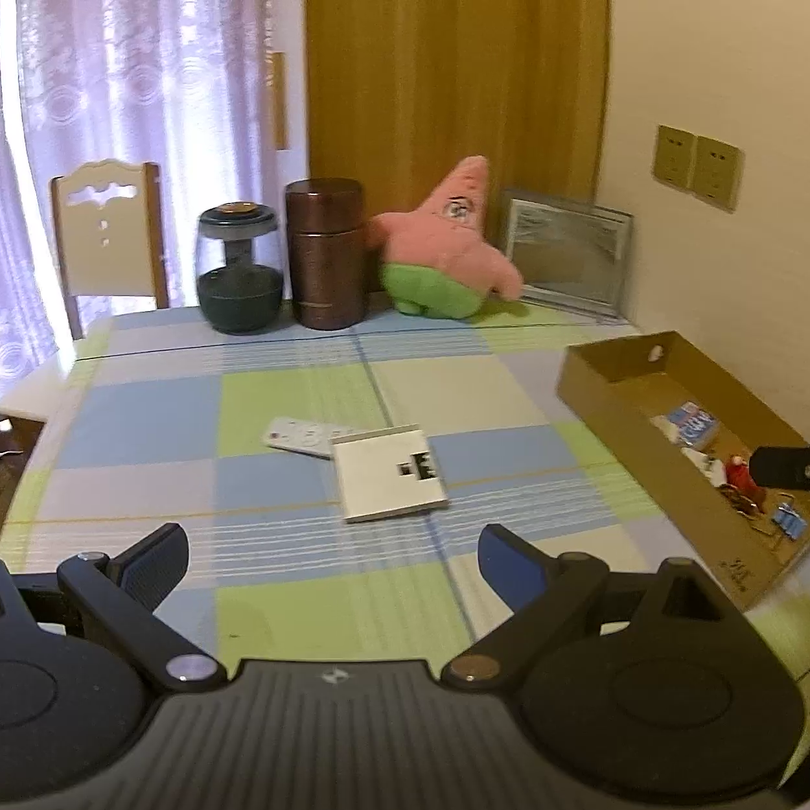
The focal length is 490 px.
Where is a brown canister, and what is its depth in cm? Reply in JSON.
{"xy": [323, 208], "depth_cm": 56.7}
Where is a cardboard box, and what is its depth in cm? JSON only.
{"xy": [630, 367], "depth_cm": 53.6}
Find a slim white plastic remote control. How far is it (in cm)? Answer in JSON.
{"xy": [288, 434], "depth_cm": 46.6}
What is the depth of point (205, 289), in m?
0.619
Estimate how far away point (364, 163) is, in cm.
62.8
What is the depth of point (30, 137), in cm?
110.1
